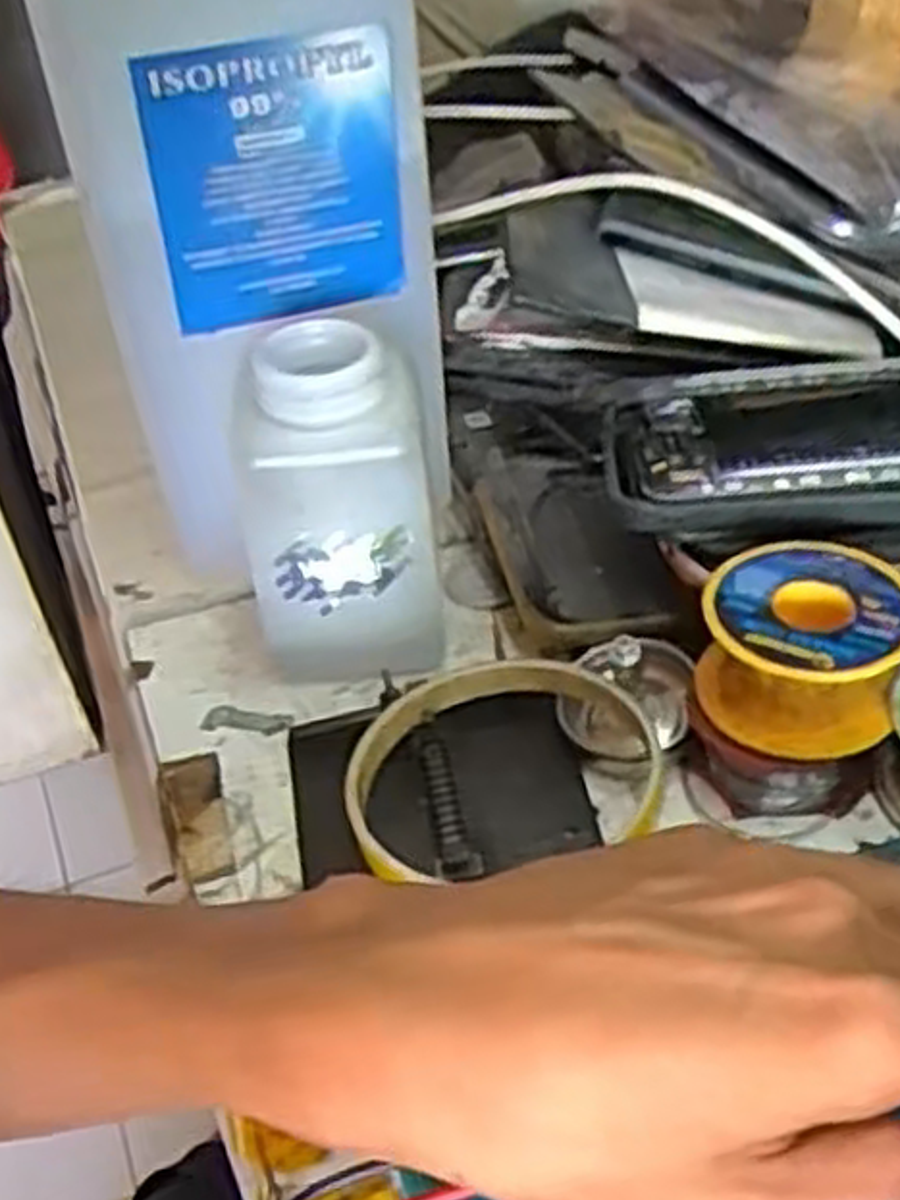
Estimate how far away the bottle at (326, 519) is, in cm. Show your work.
Edge pixels: (314, 319), (357, 680)
True size ≈ 10.5 cm
Size in the image = √((357 - 314)² + (680 - 319)²) = 364 px
Focal length ≈ 1330 px
Distance from the camera = focal length · true size / size in the image = 1330 · 10.5 / 364 = 38.4 cm
